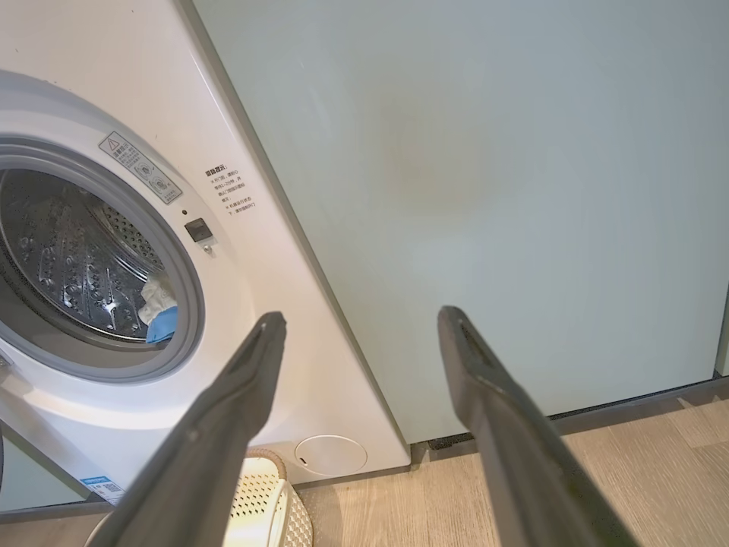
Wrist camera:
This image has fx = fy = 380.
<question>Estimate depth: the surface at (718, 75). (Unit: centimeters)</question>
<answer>roughly 28.5 cm</answer>
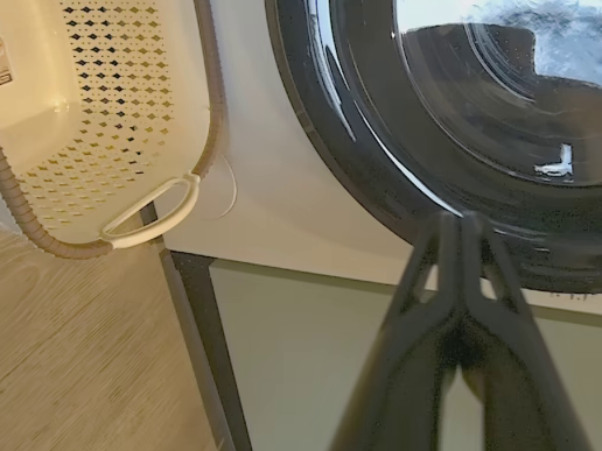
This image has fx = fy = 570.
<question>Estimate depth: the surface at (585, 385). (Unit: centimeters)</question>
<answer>roughly 57.3 cm</answer>
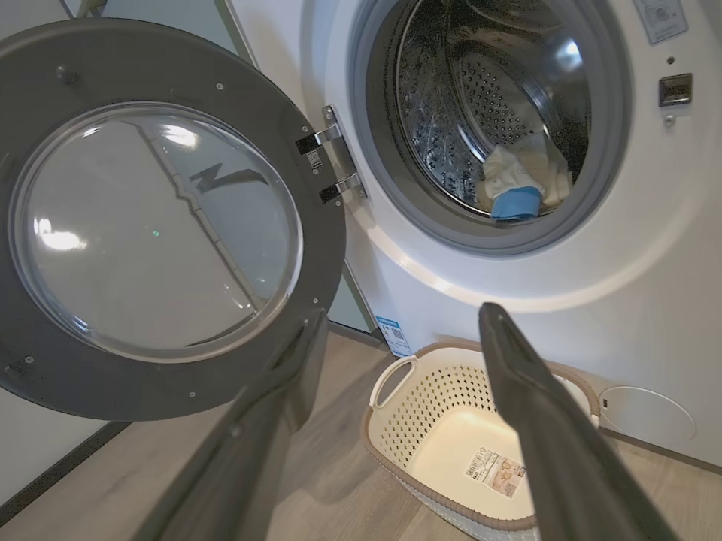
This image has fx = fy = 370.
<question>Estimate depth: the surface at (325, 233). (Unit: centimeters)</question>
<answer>roughly 53.0 cm</answer>
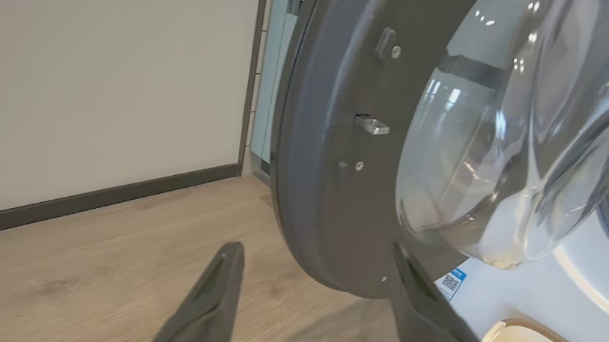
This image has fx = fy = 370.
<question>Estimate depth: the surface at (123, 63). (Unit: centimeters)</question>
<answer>roughly 78.5 cm</answer>
